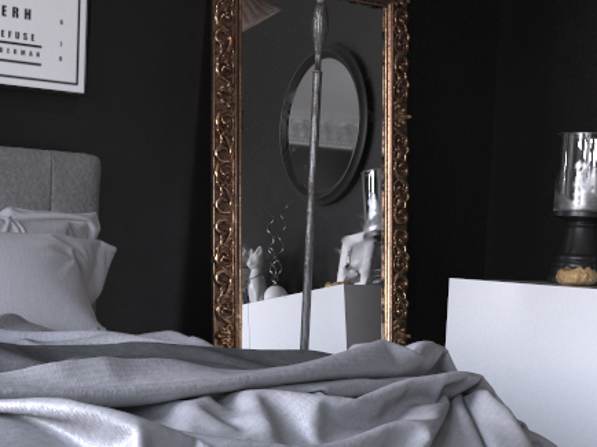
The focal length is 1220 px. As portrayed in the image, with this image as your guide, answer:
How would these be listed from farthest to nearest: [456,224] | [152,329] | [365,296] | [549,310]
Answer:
[456,224] → [365,296] → [152,329] → [549,310]

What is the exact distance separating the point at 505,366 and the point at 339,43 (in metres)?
1.60

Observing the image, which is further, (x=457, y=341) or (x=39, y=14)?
(x=457, y=341)

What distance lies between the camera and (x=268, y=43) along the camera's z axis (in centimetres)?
521

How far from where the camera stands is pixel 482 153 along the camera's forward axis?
592 cm

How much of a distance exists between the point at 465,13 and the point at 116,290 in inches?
85.5

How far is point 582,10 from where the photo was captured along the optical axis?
550cm

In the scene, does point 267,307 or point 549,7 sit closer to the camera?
point 267,307

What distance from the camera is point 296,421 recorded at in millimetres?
2346

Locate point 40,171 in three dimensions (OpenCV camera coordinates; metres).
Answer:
(-0.95, -0.19, 4.57)

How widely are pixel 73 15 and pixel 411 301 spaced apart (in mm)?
2033

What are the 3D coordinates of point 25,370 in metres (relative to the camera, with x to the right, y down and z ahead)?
(-0.54, 0.29, 2.38)

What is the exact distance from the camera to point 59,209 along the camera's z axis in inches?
181

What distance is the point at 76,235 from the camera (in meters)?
4.56

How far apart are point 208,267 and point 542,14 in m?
1.96

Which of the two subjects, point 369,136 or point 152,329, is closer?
point 152,329

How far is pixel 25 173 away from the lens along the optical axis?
14.9 ft

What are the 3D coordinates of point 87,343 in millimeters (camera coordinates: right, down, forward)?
(-543, 307, 3122)

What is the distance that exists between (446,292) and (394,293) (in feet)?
1.54

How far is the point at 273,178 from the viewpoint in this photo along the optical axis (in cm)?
517

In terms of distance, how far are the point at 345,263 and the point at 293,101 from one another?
0.73m

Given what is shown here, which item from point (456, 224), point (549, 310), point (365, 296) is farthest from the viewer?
point (456, 224)

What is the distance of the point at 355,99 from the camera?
5429 millimetres
